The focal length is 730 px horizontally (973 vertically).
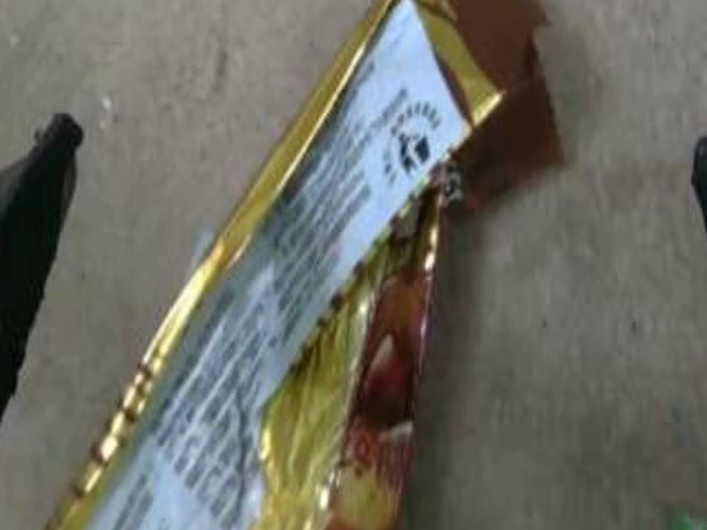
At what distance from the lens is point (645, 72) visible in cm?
17.0

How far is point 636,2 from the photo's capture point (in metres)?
0.173

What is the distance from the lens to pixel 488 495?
166mm

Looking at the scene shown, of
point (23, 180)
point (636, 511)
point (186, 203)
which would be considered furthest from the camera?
point (186, 203)

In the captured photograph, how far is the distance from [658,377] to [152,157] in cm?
13.3

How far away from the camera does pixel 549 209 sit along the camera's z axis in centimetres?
17.1

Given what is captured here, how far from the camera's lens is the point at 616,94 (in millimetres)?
171

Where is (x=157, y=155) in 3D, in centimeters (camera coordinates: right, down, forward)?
(-5.4, -2.3, 19.6)

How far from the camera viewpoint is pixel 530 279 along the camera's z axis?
17.0 centimetres

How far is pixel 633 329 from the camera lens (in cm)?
16.4

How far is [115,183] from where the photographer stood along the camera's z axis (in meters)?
0.198

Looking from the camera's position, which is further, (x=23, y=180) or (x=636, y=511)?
(x=636, y=511)

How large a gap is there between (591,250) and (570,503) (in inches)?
1.66

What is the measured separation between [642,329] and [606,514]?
0.031 m

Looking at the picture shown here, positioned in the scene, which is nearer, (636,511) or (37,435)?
(636,511)

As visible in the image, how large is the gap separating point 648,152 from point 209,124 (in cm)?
11.1

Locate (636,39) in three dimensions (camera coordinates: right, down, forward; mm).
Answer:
(68, -41, 172)

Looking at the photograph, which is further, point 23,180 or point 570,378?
point 570,378

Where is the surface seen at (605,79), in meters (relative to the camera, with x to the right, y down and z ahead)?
(0.060, -0.033, 0.172)

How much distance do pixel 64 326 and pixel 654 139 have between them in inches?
6.10

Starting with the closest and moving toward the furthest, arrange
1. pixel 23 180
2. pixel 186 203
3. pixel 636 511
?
pixel 23 180, pixel 636 511, pixel 186 203

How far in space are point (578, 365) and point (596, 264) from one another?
0.058 ft

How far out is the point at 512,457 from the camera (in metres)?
0.166
